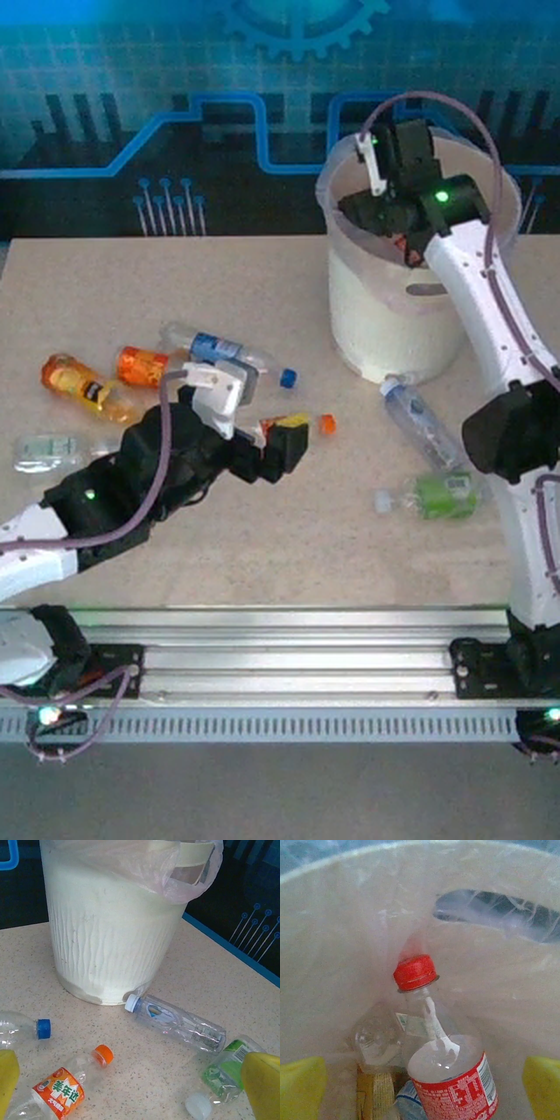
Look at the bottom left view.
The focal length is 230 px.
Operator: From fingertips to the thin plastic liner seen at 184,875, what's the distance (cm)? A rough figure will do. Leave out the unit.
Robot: 26
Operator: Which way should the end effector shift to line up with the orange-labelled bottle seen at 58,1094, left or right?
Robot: left
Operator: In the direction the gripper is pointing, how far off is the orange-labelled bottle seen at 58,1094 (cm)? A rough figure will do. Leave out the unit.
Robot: 11
